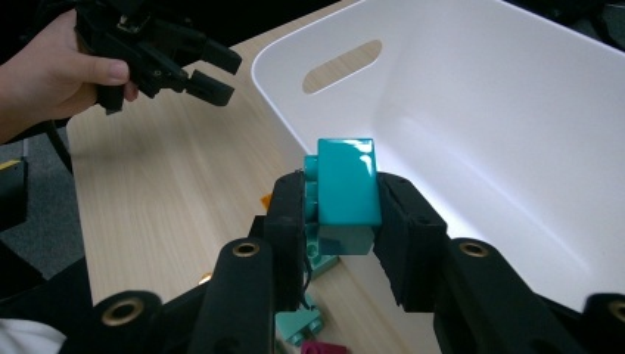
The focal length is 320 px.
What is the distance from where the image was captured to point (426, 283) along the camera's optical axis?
7.6 cm

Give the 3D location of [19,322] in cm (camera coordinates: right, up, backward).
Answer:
(-29.1, -14.5, -31.8)

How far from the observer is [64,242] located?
1014 mm

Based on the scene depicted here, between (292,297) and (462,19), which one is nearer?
(292,297)

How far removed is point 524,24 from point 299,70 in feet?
0.52

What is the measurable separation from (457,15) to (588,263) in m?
0.22

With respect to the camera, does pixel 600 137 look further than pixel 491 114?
No

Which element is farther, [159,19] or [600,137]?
[159,19]

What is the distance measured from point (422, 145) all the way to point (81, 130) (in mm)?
425

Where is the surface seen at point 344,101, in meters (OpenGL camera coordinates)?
(0.031, 0.071, -0.303)

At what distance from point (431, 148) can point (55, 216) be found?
1252 mm

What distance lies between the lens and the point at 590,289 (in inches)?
9.51

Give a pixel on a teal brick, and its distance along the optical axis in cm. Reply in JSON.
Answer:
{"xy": [339, 193], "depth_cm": 9.4}

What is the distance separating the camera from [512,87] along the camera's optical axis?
24.7cm

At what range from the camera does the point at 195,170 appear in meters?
0.36

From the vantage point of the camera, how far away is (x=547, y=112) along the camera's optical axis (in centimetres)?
23.3

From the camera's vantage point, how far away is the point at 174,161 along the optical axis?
1.211ft

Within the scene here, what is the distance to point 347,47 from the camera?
0.862ft
